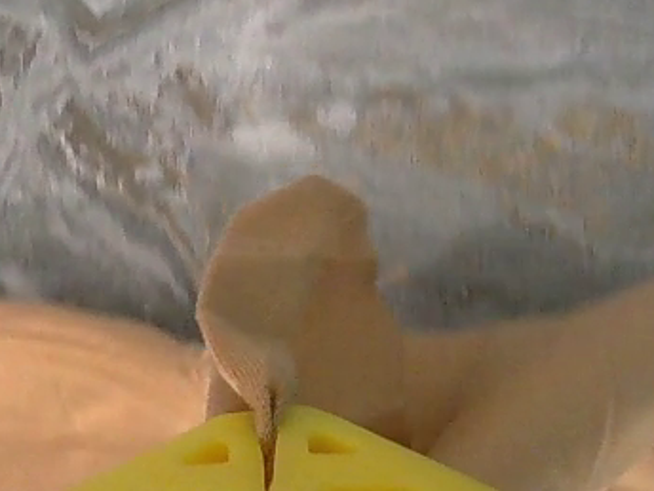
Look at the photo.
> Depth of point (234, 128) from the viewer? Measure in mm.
Its depth is about 305 mm.
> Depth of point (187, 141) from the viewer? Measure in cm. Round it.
Point (187, 141) sits about 32 cm away.
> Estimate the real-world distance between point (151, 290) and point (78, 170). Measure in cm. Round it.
About 7 cm apart.
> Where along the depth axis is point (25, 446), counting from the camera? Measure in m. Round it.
Depth: 0.36 m.
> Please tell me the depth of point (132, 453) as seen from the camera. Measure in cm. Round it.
Close to 33 cm.
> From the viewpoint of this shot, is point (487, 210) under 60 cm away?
yes
